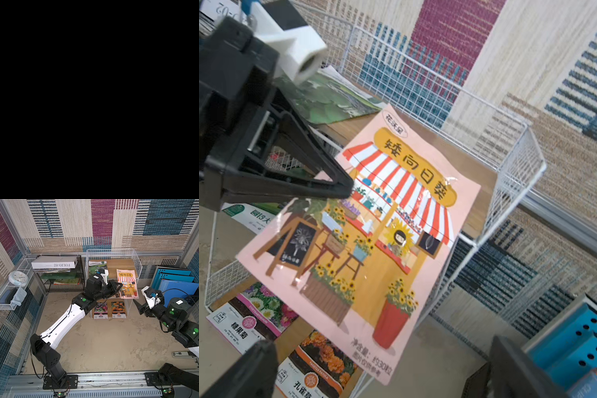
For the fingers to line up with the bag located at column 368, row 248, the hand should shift 12 mm to the left.
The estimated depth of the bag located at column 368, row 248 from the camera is 195 mm.
